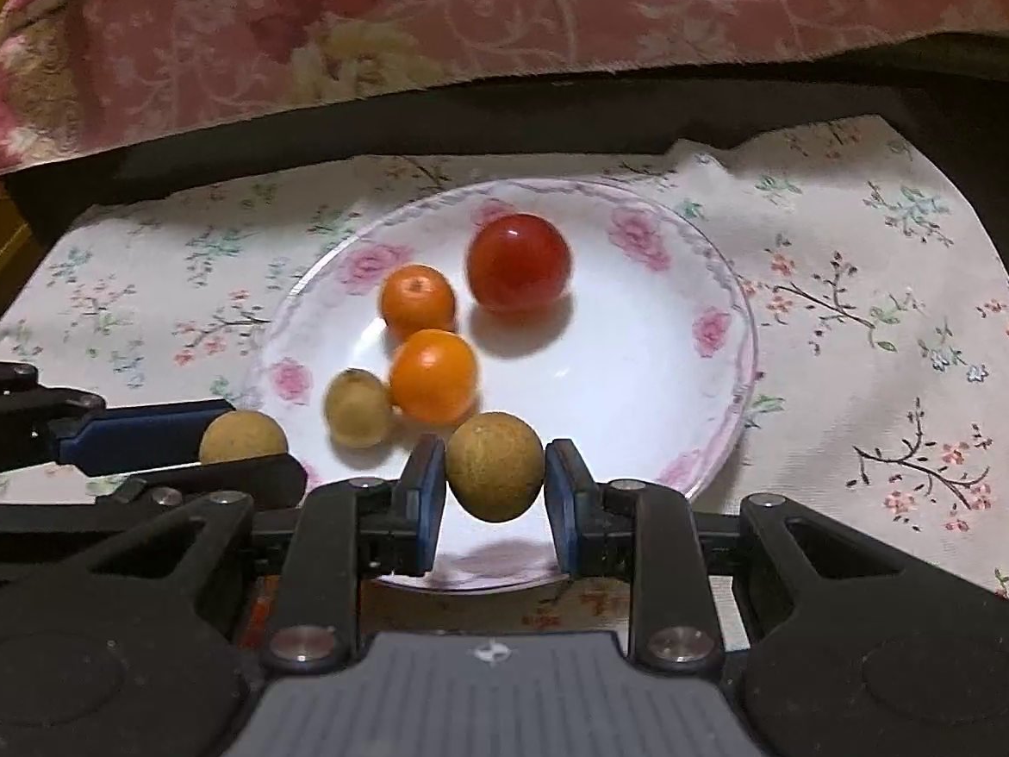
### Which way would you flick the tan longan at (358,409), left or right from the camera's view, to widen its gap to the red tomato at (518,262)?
left

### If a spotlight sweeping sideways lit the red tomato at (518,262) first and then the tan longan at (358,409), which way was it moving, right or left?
left

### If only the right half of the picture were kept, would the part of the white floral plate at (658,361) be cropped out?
no

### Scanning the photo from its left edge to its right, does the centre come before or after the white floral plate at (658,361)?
before

